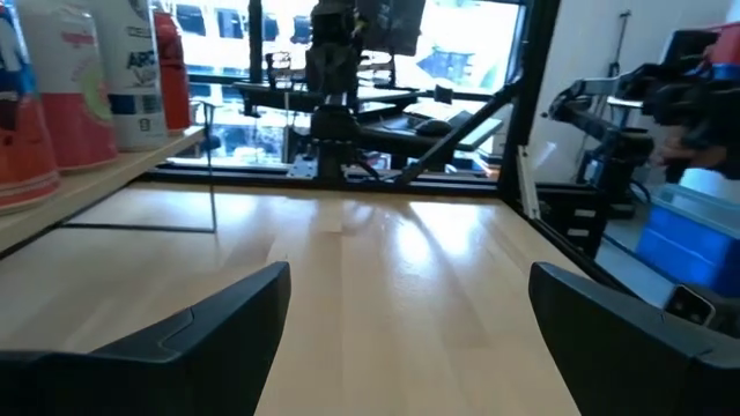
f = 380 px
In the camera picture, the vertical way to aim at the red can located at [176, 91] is up.
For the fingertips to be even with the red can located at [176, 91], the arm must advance 0.324 metres.
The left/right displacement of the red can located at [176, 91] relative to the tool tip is 0.224 metres left.
